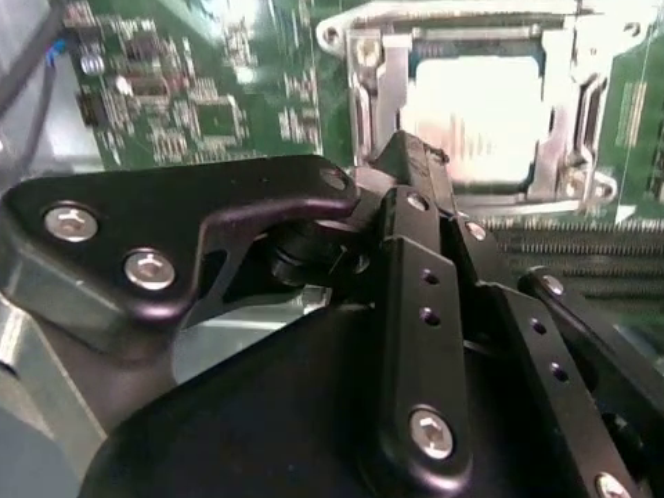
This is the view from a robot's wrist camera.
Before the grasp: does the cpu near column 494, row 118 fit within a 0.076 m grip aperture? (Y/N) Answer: Y
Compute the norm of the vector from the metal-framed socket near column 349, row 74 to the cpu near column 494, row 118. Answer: about 0.051 m
